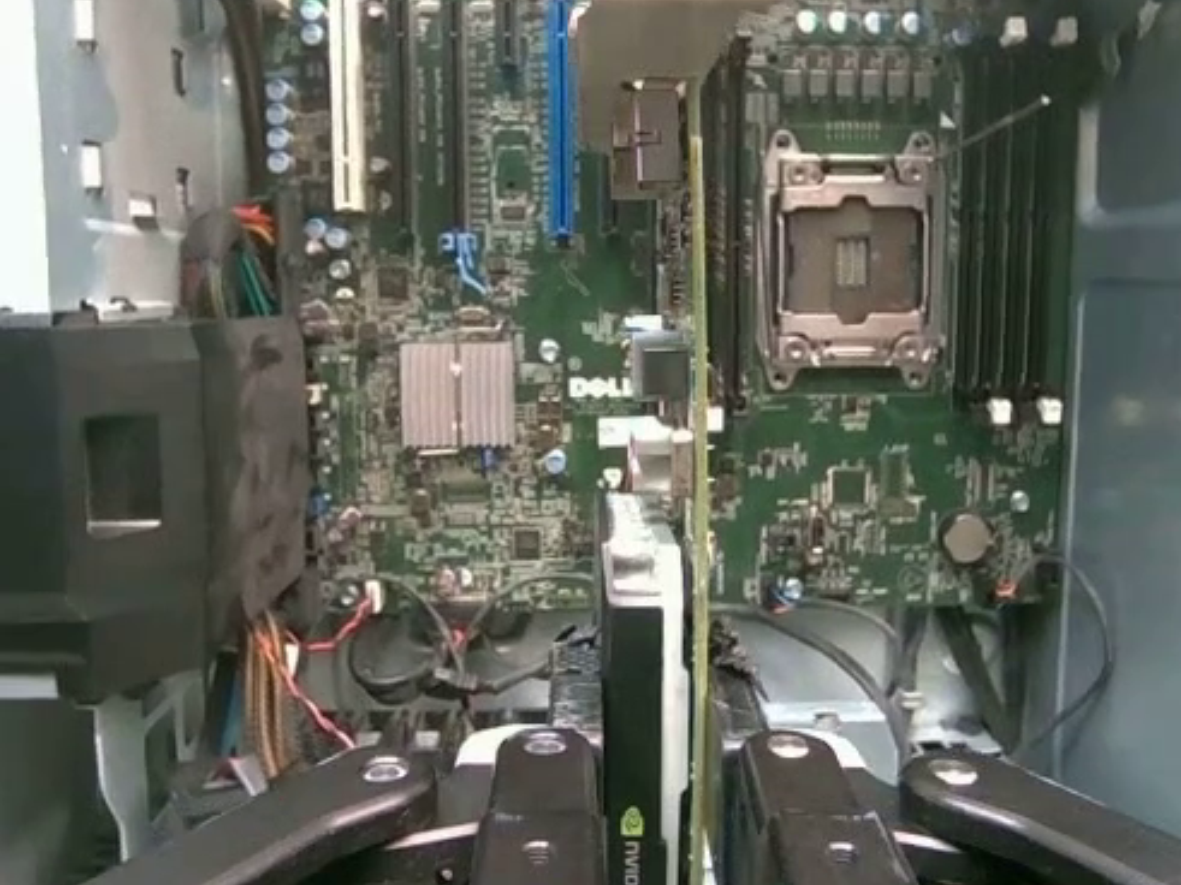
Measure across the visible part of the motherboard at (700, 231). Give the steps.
True span ≈ 30.5 cm
Edges: (302, 247), (1069, 217)
Span in pixels = √((1069 - 302)² + (247 - 217)²) = 768 px
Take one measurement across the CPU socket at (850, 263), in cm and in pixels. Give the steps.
True span ≈ 8.4 cm
Edges: (850, 155), (850, 366)
Span in pixels = 366 - 155 = 211 px
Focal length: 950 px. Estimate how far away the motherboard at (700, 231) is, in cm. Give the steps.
Distance from the camera = focal length · true span / span in pixels = 950 · 30.5 / 768 = 37.7 cm
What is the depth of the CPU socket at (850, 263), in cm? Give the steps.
Distance from the camera = focal length · true span / span in pixels = 950 · 8.4 / 211 = 37.8 cm
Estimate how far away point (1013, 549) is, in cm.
39.5
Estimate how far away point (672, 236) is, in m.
0.375
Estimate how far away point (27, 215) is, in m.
0.227
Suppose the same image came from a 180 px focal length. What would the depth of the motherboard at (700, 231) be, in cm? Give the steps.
Distance from the camera = focal length · true span / span in pixels = 180 · 30.5 / 768 = 7.1 cm
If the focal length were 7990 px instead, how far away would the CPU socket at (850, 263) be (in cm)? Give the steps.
Distance from the camera = focal length · true span / span in pixels = 7990 · 8.4 / 211 = 318.1 cm
